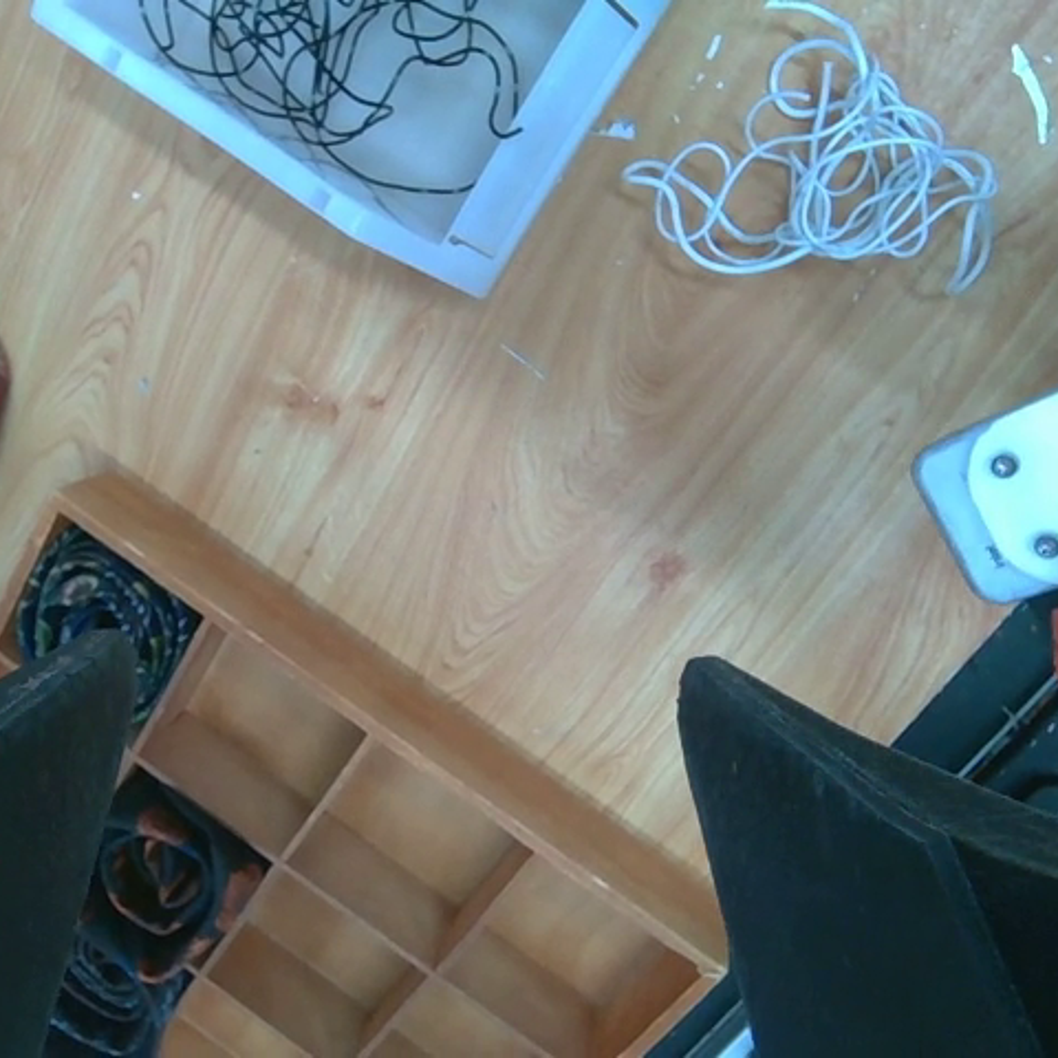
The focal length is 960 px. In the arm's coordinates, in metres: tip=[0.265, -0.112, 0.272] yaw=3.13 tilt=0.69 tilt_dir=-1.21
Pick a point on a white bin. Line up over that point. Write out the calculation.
White bin: pixel (446, 241)
Spot straight below the gripper: (593, 445)
Gap right in the image ~ -0.050 m
Gap up in the image ~ 0.076 m
Image right, in the arm's axes = (cos(yaw), sin(yaw)) = (cos(3.13), sin(3.13)) = (-1.000, 0.012)
Image up, in the arm's axes = (-sin(yaw), cos(yaw)) = (-0.012, -1.000)
Move = gap right * image right + gap up * image up = -0.050 * (-1.000, 0.012) + 0.076 * (-0.012, -1.000) = (0.049, -0.077) m
New position = tip + move = (0.265, -0.112) + (0.049, -0.077) = (0.314, -0.189) m
Length of the move = sqrt(0.049**2 + (-0.077)**2) = 0.091 m
Lined up already (within 0.02 m)? 0.091 >= 0.02, so no
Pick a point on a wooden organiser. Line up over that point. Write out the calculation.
Wooden organiser: pixel (470, 924)
Spot straight below the gripper: (593, 445)
Gap right in the image ~ -0.038 m
Gap up in the image ~ -0.212 m
Image right, in the arm's axes = (cos(yaw), sin(yaw)) = (cos(3.13), sin(3.13)) = (-1.000, 0.012)
Image up, in the arm's axes = (-sin(yaw), cos(yaw)) = (-0.012, -1.000)
Move = gap right * image right + gap up * image up = -0.038 * (-1.000, 0.012) + (-0.212) * (-0.012, -1.000) = (0.041, 0.212) m
New position = tip + move = (0.265, -0.112) + (0.041, 0.212) = (0.306, 0.100) m
Length of the move = sqrt(0.041**2 + 0.212**2) = 0.216 m
Lined up already (within 0.02 m)? 0.216 >= 0.02, so no
